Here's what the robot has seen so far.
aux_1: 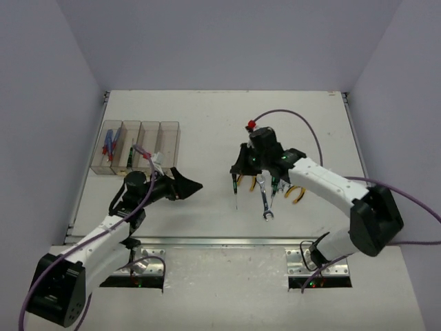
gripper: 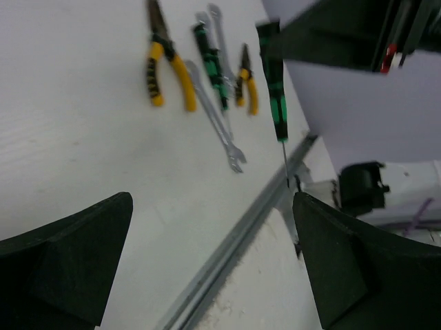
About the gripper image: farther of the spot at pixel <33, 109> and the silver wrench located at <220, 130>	silver wrench located at <220, 130>
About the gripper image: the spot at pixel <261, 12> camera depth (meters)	0.650
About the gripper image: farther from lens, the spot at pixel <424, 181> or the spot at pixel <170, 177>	spot at pixel <424, 181>
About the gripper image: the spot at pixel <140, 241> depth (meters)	0.264
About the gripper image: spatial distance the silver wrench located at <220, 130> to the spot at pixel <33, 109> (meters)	0.244
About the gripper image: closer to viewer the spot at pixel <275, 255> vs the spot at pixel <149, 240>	spot at pixel <149, 240>
